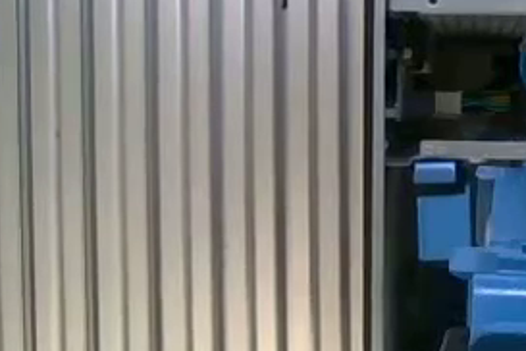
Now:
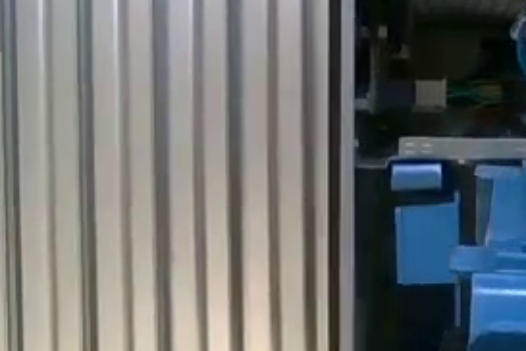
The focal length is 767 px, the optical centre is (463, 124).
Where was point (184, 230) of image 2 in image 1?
[236, 220]
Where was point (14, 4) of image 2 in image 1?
[92, 25]
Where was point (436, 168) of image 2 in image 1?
[451, 166]
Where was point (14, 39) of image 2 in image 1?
[92, 54]
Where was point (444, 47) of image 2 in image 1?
[461, 61]
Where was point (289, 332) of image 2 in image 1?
[327, 309]
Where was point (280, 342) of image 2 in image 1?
[318, 318]
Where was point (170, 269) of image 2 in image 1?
[224, 253]
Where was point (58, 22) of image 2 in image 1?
[129, 39]
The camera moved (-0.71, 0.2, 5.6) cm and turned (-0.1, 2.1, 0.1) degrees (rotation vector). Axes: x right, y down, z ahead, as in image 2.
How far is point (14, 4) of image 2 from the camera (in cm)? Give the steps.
In image 1: (92, 25)
Lens distortion: too large to triangulate
Depth by eye ~ 39.0 cm
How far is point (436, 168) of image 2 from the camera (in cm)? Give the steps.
In image 1: (451, 166)
Lens distortion: small
Without the rotation = (451, 166) rotated by (0.1, -2.1, -0.1) degrees = (423, 165)
Shift in x = 423 - 436 = -13 px
Pixels from centre = 423 - 463 = -40 px
Depth = (focal length * move right - pixels from centre * move ahead) / shift = (767 * (-0.71) - (-40) * 5.6) / (-13) = (-544.57 - (-224)) / (-13) = -320.57 / (-13) = 24.7 cm
